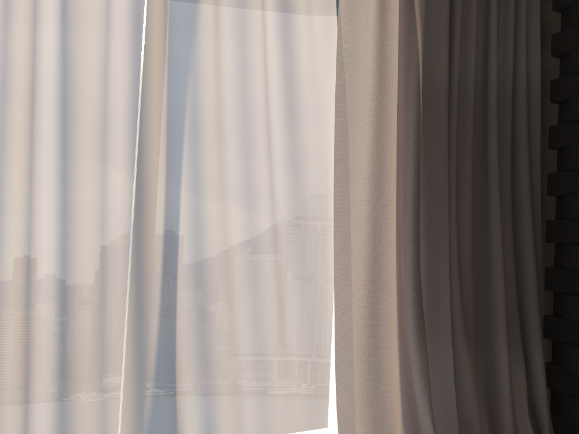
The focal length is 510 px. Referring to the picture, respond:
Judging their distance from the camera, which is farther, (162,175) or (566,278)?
(566,278)

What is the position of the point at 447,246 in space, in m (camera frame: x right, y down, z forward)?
(0.61, 0.11, 1.91)

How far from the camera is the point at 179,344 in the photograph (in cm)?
169

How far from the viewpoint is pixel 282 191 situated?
182cm

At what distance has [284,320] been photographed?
1.80 meters

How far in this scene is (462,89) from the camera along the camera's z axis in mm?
2045

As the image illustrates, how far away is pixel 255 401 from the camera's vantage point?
1.76 meters

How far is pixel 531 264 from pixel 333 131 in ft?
3.27

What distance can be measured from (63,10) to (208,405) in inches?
50.2

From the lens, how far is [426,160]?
195 centimetres

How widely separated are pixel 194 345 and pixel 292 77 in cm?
97

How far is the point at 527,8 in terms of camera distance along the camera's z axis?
2.14 meters

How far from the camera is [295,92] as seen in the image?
1796 millimetres

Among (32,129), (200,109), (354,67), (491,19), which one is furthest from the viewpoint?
(491,19)

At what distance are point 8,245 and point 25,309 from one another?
7.2 inches

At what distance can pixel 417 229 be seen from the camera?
1821 mm

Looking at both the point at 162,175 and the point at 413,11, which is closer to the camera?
the point at 162,175

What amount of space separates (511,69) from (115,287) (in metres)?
1.78

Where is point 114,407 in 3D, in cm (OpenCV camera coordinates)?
(-53, 58, 163)

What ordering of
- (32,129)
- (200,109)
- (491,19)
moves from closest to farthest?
(32,129) → (200,109) → (491,19)

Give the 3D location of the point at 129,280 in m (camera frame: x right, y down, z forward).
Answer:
(-0.49, 0.20, 1.64)

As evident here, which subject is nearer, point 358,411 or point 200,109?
point 200,109

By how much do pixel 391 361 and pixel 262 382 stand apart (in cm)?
46
